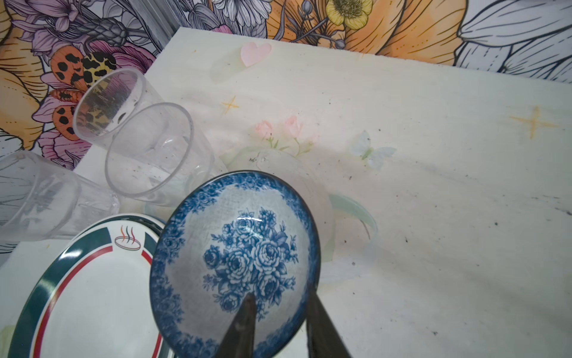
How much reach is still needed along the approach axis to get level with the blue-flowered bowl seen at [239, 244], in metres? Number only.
0.075
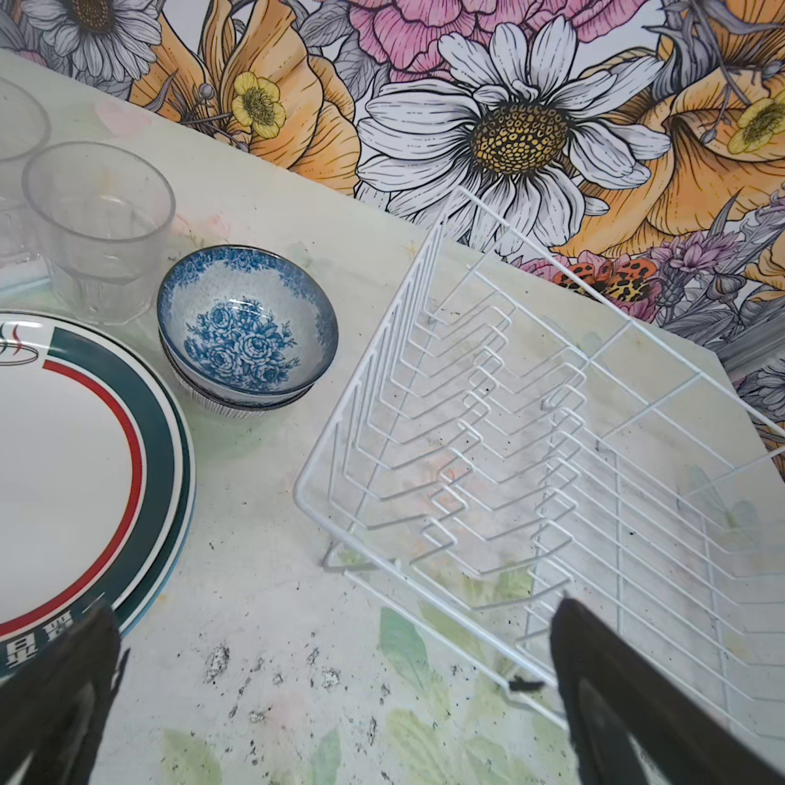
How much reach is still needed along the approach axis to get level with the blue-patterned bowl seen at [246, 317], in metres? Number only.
0.262
